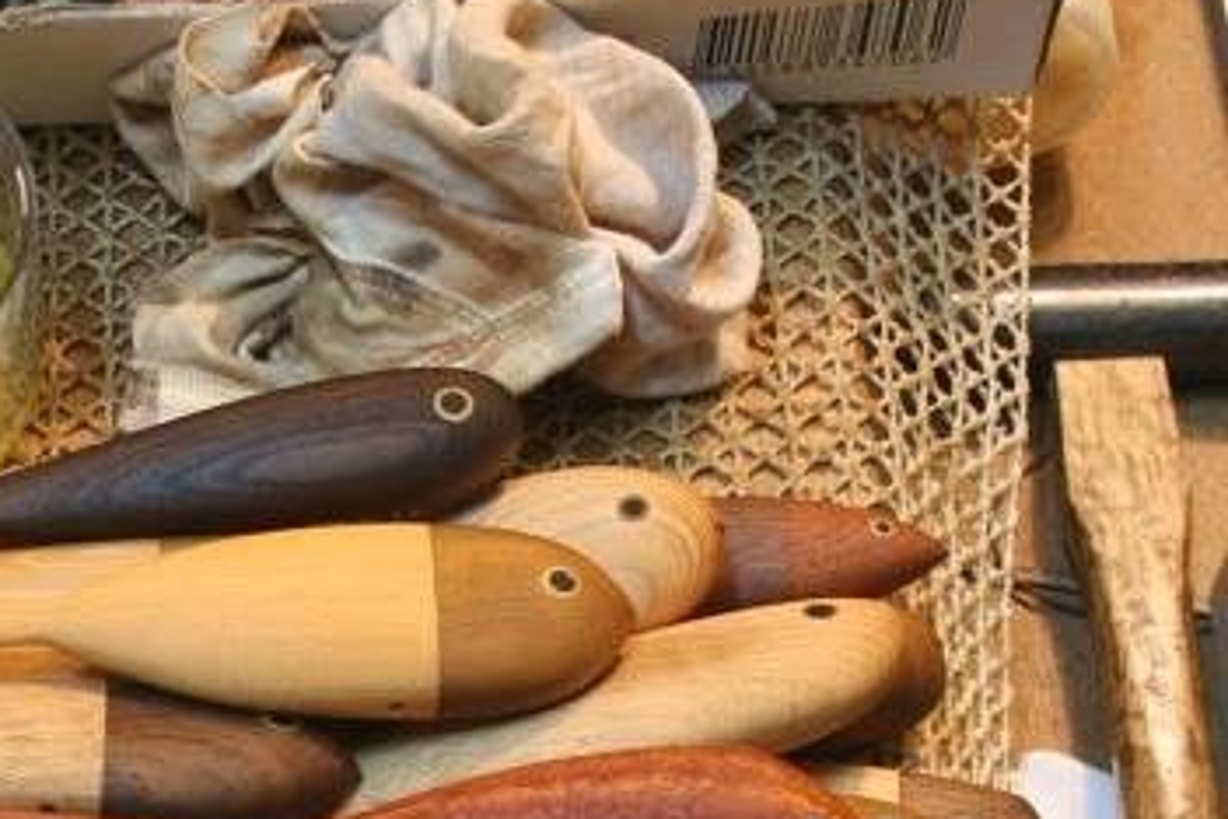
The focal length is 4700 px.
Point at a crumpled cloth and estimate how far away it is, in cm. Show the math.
Location: (435, 204)
Endpoints: (162, 183), (757, 232)
Span in the image = √((757 - 162)² + (232 - 183)²) = 597 px
Actual span ≈ 12.5 cm
Depth = focal length × actual span / span in the image = 4700 × 12.5 / 597 = 98.4 cm
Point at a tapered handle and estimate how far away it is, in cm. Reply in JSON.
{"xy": [96, 488], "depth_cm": 90.7}
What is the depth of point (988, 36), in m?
1.016
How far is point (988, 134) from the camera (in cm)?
105.8
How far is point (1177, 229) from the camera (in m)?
1.134
